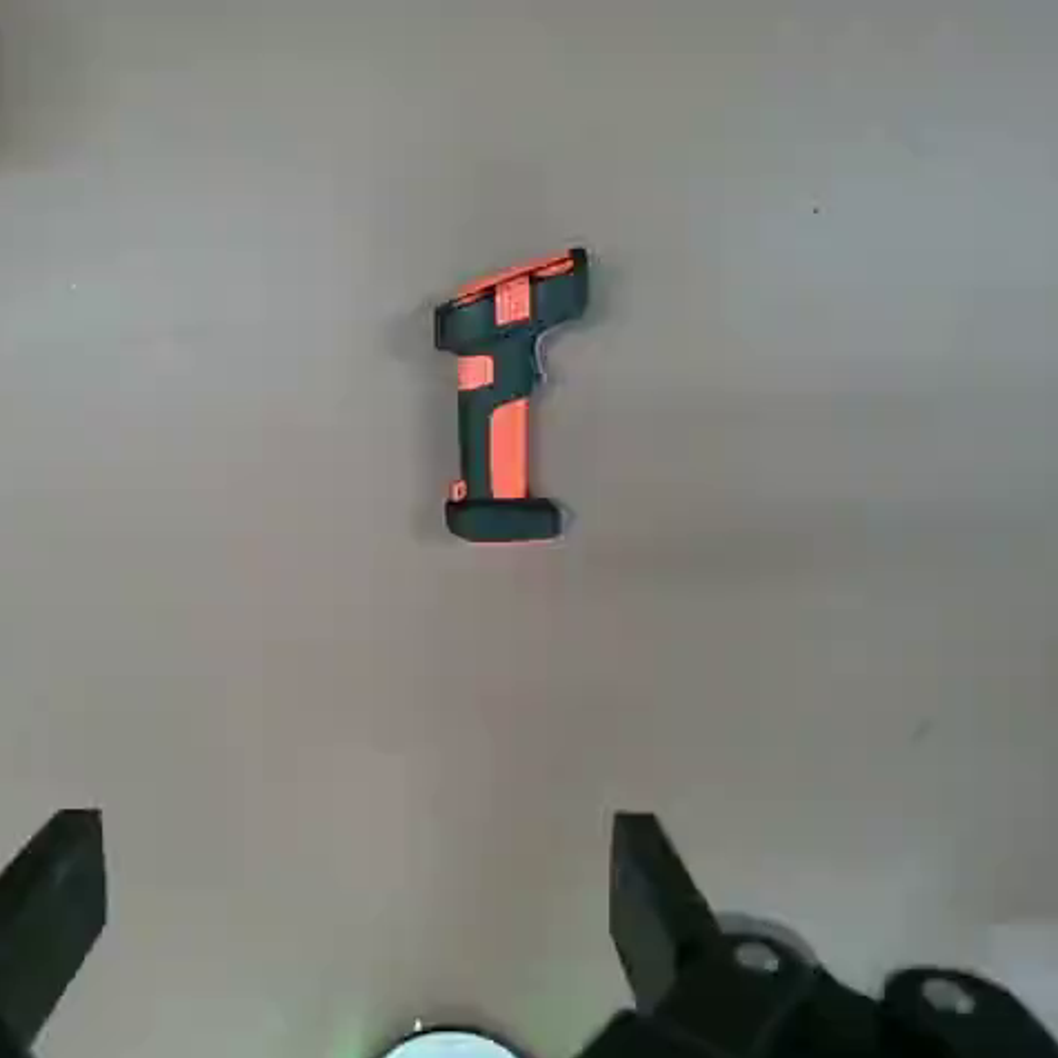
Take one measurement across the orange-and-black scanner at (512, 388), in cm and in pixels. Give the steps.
True size ≈ 17.9 cm
Edges: (512, 270), (512, 541)
Size in the image = 541 - 270 = 271 px
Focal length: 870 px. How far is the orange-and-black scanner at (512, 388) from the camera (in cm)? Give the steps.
Depth = focal length × true size / size in the image = 870 × 17.9 / 271 = 57.5 cm
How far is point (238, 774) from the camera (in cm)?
67.3
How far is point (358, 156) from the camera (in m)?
0.572
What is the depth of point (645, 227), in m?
0.576
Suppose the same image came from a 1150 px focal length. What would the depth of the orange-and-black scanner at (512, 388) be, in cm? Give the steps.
Depth = focal length × true size / size in the image = 1150 × 17.9 / 271 = 76.0 cm
